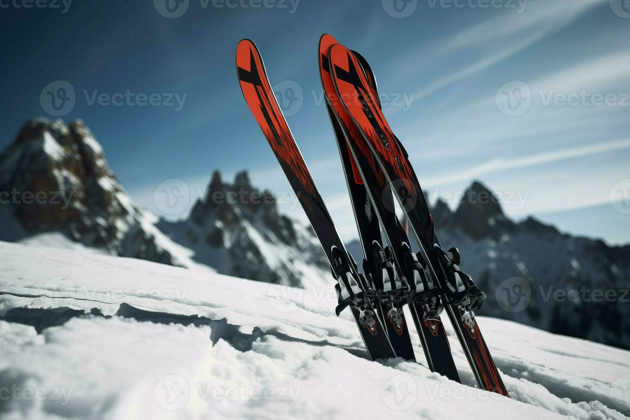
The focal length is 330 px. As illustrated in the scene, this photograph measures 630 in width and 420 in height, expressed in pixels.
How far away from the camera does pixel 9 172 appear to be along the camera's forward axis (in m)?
69.3

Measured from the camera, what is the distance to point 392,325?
3.33 m

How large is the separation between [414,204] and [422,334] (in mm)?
1359

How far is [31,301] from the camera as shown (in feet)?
9.04

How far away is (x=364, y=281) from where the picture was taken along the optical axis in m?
3.29

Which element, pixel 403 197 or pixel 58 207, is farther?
pixel 58 207

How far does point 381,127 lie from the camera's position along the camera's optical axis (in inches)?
155

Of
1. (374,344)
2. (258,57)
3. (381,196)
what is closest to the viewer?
(374,344)

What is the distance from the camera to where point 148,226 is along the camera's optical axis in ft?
254

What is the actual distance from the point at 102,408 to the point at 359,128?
10.6 ft

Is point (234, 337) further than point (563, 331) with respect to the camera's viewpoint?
No

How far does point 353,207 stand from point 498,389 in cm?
223

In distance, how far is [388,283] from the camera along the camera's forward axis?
306 centimetres

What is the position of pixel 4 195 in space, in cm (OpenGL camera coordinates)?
(-6696, 309, -7000)

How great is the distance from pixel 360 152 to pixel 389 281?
5.12 ft

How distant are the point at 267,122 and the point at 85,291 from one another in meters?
2.94

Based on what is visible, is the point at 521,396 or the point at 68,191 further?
the point at 68,191

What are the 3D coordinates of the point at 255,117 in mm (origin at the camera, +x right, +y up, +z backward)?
(-836, 1307, -4578)

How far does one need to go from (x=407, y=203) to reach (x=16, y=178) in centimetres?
9074

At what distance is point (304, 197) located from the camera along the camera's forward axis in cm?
386

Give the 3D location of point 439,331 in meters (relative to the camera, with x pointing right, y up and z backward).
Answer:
(1.29, -1.26, -3.37)

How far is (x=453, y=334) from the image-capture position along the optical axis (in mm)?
4570

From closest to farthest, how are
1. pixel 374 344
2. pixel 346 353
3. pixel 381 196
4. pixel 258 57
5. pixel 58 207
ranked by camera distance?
1. pixel 346 353
2. pixel 374 344
3. pixel 381 196
4. pixel 258 57
5. pixel 58 207
